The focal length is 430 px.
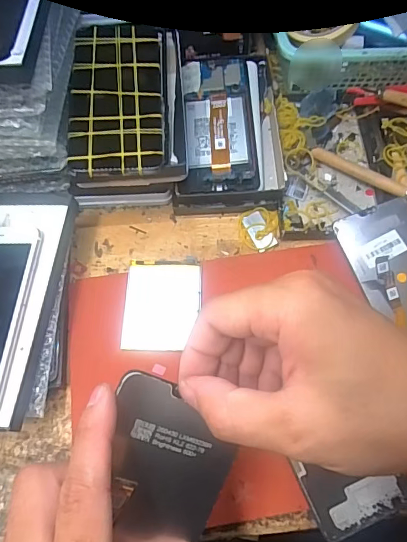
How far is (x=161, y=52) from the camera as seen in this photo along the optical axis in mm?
392

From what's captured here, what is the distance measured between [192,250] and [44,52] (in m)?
0.193

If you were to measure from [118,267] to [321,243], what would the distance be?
7.32 inches

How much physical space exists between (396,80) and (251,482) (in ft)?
1.329

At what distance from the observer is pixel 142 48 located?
0.382 meters

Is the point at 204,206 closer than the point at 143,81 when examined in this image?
No

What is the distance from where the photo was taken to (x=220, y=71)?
432 mm

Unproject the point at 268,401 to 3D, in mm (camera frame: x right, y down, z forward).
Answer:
(27, 54, 178)

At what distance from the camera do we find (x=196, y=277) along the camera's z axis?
37.2cm

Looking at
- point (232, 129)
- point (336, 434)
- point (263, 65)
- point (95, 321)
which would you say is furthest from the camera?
point (263, 65)

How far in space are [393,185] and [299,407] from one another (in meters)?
0.286

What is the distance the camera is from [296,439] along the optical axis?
0.167m

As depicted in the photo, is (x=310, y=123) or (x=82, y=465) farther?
(x=310, y=123)

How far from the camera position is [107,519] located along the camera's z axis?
6.70 inches

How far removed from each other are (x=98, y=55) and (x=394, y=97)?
287 millimetres

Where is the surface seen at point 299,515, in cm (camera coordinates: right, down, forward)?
(6.8, 17.2, 30.1)

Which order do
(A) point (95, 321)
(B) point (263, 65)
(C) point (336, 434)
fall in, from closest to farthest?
(C) point (336, 434)
(A) point (95, 321)
(B) point (263, 65)

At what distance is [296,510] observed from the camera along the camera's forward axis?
299 mm

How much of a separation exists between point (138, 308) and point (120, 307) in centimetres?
1.6

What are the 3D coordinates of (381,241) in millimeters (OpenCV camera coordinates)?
(155, -25, 372)

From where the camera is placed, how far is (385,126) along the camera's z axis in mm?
437

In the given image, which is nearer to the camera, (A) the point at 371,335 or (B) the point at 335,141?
(A) the point at 371,335

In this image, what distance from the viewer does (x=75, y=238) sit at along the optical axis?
0.400 m
